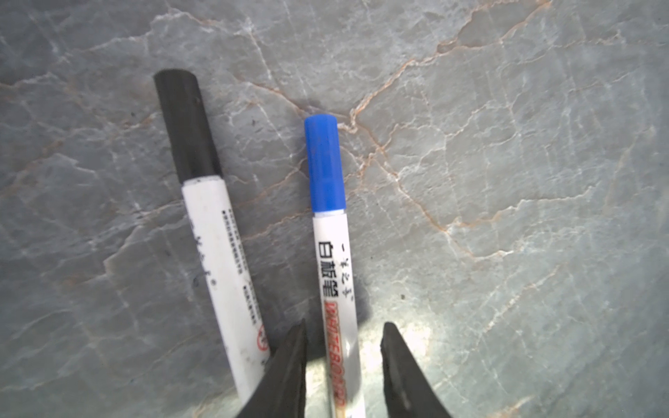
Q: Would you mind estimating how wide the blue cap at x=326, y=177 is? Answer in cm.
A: Approx. 1.2 cm.
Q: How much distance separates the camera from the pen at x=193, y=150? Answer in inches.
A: Approx. 3.1 in.
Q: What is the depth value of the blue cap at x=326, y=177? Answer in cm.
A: Approx. 8.7 cm.
